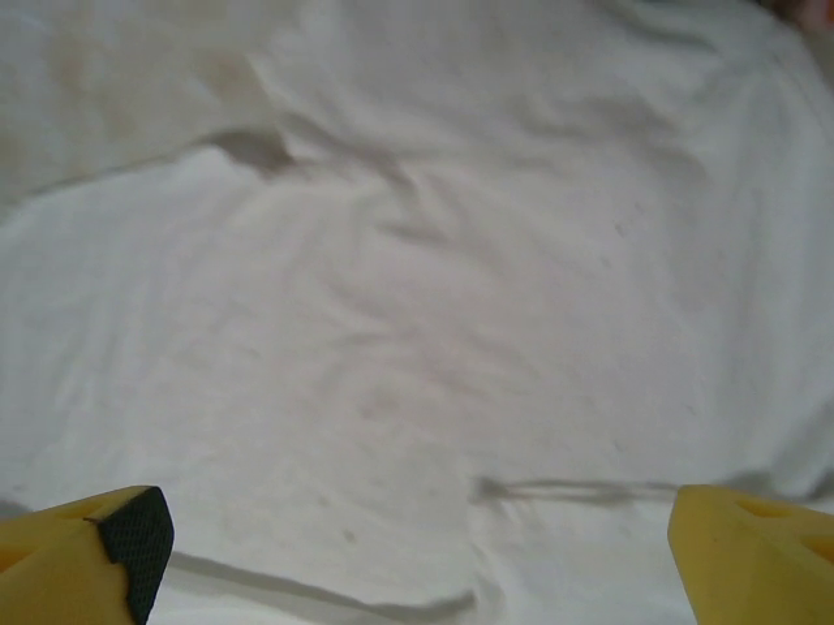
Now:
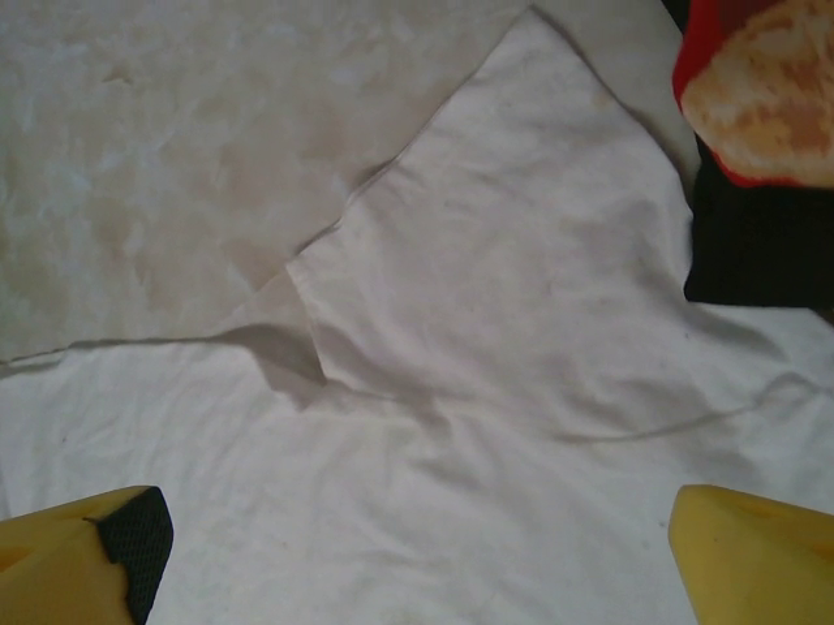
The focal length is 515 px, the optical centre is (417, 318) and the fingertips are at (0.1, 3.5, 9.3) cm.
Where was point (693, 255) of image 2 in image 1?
out of view
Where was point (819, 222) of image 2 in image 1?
out of view
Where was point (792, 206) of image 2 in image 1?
out of view
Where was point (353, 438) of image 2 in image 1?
[321, 221]
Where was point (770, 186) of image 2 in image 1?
out of view
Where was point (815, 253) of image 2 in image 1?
out of view
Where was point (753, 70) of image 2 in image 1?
out of view
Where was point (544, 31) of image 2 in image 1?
out of view
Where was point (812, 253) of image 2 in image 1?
out of view
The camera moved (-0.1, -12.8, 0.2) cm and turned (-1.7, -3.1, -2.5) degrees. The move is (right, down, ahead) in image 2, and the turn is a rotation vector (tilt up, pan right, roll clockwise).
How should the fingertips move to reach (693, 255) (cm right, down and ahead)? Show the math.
In image 1: out of view, so can't triangulate
Depth ~ 18.8 cm
Right of the camera = (x - centre x) * depth / focal length = (693 - 417) * 18.8 / 515 = 10.1 cm
Down from the camera = (y - centre y) * depth / focal length = (255 - 318) * 18.8 / 515 = -2.3 cm
Offset = (right, down, depth) - fingertips = (10.1, -2.3, 18.8) - (0.1, 3.5, 9.3) = (10.0, -5.8, 9.5) cm
Would the fingertips close on that exact spot? no
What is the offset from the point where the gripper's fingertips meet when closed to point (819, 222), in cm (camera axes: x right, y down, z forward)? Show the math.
In image 1: out of view, so can't triangulate
Depth ~ 15.1 cm
Right of the camera ~ 12.0 cm
Down from the camera ~ -2.9 cm
Offset = (right, down, depth) - fingertips = (12.0, -2.9, 15.1) - (0.1, 3.5, 9.3) = (11.9, -6.4, 5.8) cm
Would the fingertips close on that exact spot? no
